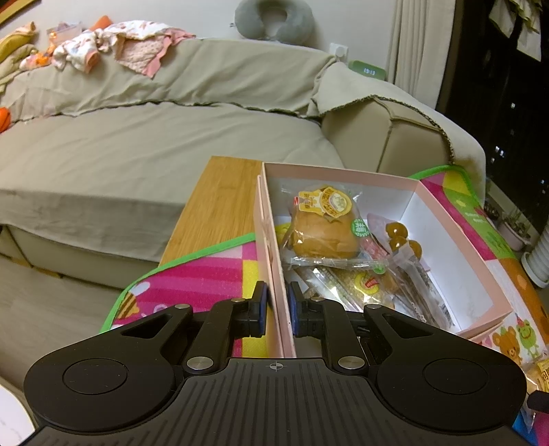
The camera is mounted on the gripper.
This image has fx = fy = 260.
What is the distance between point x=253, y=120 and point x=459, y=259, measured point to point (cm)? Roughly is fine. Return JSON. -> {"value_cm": 68}
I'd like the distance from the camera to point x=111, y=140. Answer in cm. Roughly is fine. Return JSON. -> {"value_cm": 54}
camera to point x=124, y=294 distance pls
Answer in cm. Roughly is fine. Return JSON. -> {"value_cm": 18}
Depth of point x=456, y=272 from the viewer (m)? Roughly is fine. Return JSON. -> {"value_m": 0.19}
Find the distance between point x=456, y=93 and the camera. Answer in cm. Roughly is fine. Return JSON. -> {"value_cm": 59}
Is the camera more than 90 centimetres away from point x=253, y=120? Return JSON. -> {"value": false}
